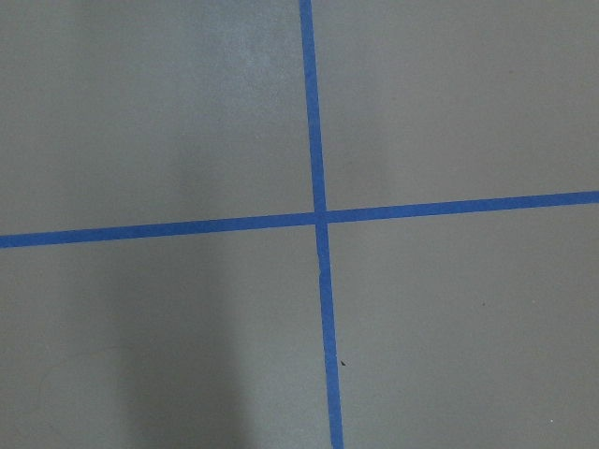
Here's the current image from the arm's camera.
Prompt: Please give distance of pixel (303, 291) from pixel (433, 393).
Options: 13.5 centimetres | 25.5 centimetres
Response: 13.5 centimetres

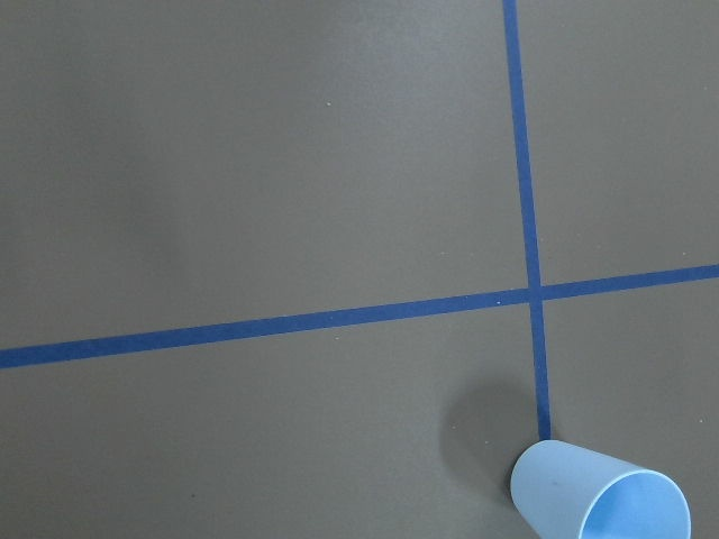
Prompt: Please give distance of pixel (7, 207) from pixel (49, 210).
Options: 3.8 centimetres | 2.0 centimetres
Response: 2.0 centimetres

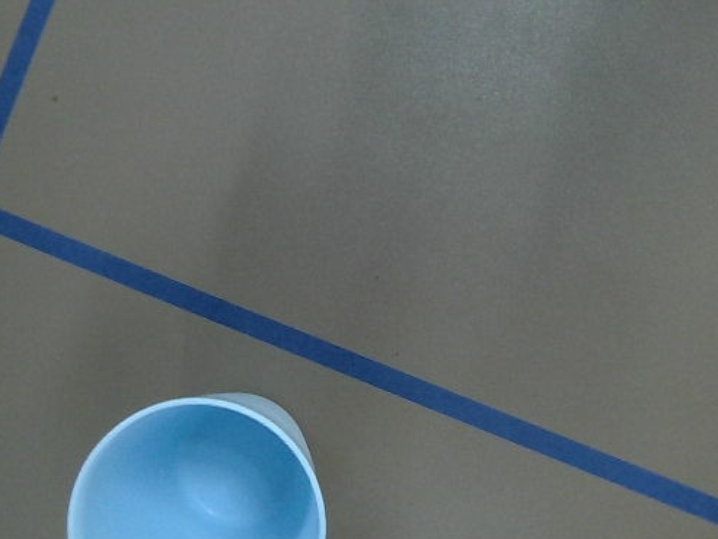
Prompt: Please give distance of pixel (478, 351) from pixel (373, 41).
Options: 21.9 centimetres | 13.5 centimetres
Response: 13.5 centimetres

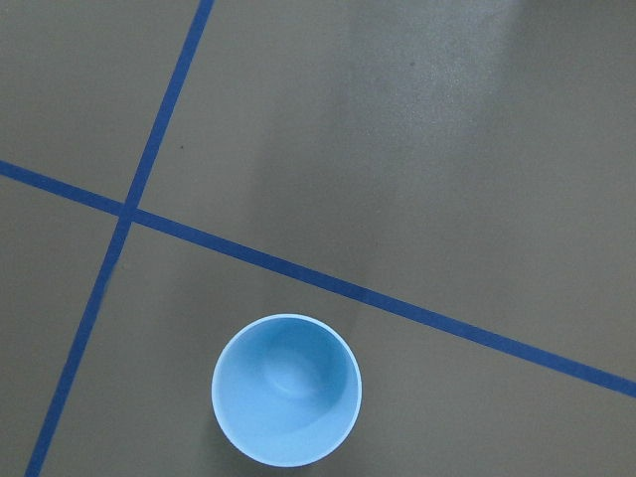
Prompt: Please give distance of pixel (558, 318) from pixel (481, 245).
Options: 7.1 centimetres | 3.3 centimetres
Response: 7.1 centimetres

